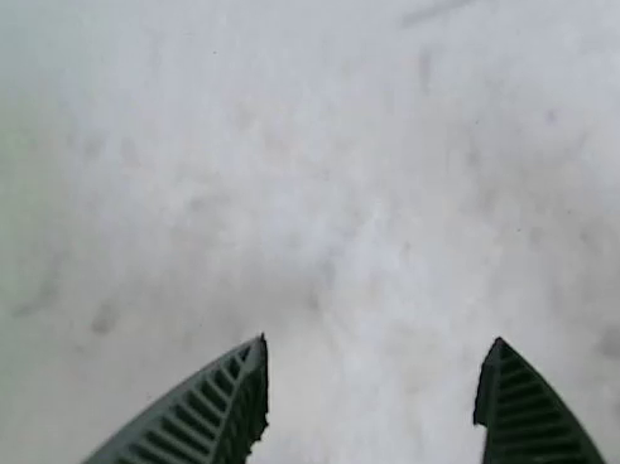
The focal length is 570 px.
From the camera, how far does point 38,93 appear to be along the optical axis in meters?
0.179

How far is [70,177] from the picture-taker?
0.175 meters

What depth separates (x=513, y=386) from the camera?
104 millimetres

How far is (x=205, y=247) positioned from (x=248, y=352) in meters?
0.058

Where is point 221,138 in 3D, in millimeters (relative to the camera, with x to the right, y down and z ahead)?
(-27, -29, 176)

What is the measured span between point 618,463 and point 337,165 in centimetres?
11.5

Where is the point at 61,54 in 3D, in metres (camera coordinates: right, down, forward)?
(-0.079, -0.056, 0.180)

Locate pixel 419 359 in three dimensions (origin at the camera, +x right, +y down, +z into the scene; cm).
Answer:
(3.2, 3.7, 16.6)

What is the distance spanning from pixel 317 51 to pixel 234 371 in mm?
107

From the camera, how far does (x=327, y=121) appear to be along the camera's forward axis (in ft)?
0.576

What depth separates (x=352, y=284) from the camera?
0.169 metres

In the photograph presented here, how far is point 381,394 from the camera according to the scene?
0.165 meters

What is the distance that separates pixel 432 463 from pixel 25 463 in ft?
0.385

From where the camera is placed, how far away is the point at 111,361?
0.168 metres

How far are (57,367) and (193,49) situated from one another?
0.105 meters

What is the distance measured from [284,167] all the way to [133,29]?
0.066 m

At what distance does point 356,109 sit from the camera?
0.176 m

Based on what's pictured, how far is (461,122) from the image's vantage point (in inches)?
6.87
